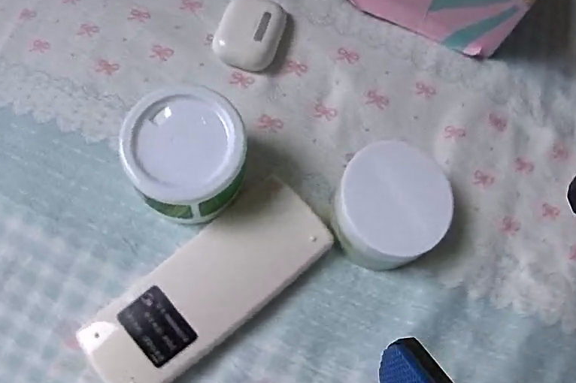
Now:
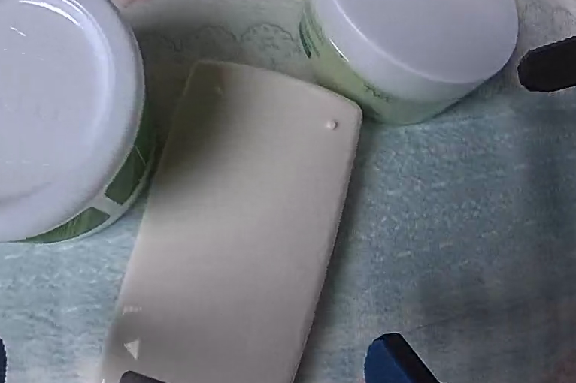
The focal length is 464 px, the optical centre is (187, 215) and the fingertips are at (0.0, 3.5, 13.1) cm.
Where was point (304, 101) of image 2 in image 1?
[307, 221]
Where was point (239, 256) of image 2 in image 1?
[234, 269]
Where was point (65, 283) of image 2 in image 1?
[151, 236]
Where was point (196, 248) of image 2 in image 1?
[218, 254]
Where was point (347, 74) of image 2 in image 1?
[335, 221]
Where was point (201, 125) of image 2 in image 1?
[255, 203]
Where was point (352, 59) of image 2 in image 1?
[336, 214]
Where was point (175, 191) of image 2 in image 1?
[225, 225]
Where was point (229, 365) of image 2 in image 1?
[200, 308]
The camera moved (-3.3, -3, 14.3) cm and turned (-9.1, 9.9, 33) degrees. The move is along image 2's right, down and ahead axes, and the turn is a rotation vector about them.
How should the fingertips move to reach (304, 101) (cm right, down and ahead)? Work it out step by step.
Same point in image 1: (307, 221)
Lens distortion: small
Without the rotation = (307, 221) rotated by (9.1, -9.9, -33) degrees = (193, 108)
Parallax in x = 193 - 304 = -111 px
Pixels from centre = 193 - 187 = 6 px
Depth = (focal length * move right - pixels from centre * move ahead) / parallax = (464 * (-3.3) - 6 * 14.3) / (-111) = (-1531.2 - 85.8) / (-111) = -1617 / (-111) = 14.6 cm
Right of the camera: about 3.9 cm
Down from the camera: about -3.7 cm
Offset = (right, down, depth) - fingertips = (3.9, -3.7, 14.6) - (0.0, 3.5, 13.1) = (3.9, -7.2, 1.5) cm
Would closing now pinch that exact spot? no
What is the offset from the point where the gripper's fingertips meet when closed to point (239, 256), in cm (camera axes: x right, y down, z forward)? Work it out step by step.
Same point in image 1: (234, 269)
Lens distortion: small
Without the rotation = (234, 269) rotated by (9.1, -9.9, -33) degrees = (159, 187)
Parallax in x = 159 - 239 = -80 px
Pixels from centre = 159 - 187 = -28 px
Depth = (focal length * move right - pixels from centre * move ahead) / parallax = (464 * (-3.3) - (-28) * 14.3) / (-80) = (-1531.2 - (-400.4)) / (-80) = -1130.8 / (-80) = 14.1 cm
Right of the camera = (x - centre x) * depth / focal length = (239 - 187) * 14.1 / 464 = 1.6 cm
Down from the camera = (y - centre y) * depth / focal length = (256 - 215) * 14.1 / 464 = 1.2 cm
Offset = (right, down, depth) - fingertips = (1.6, 1.2, 14.1) - (0.0, 3.5, 13.1) = (1.6, -2.3, 1.0) cm
Would closing now pinch that exact spot? no
